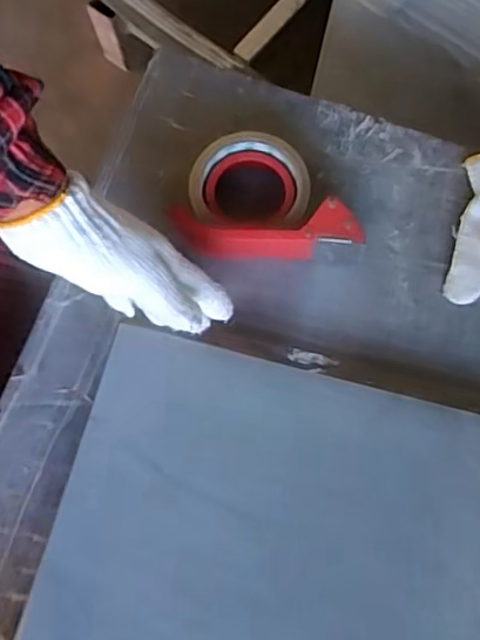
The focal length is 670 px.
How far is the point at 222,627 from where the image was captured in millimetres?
473

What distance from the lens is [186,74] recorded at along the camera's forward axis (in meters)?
0.58

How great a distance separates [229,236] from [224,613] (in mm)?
266

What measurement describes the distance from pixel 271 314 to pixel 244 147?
0.14 m

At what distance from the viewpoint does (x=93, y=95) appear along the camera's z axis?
4.202 feet

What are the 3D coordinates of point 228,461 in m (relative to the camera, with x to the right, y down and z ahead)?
(-0.007, 0.101, 0.492)

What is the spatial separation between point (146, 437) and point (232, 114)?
289 mm

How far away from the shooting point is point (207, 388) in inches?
19.77

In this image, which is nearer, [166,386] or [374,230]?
[166,386]

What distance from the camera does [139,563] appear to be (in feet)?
1.58

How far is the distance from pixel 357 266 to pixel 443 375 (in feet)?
0.37

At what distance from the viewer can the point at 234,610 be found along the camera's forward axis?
47.5cm

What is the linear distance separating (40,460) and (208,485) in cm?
13.5

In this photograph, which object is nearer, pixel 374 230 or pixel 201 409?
pixel 201 409

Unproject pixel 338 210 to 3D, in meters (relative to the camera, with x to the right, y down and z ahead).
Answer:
(0.075, -0.083, 0.496)

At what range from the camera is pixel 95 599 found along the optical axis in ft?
1.56

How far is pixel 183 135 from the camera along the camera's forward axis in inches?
22.70

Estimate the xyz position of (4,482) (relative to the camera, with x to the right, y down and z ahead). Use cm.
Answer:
(-17.5, 12.1, 52.5)

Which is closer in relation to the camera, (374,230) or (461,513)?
(461,513)

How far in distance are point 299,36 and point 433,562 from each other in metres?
0.92

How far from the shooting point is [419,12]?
75.9cm
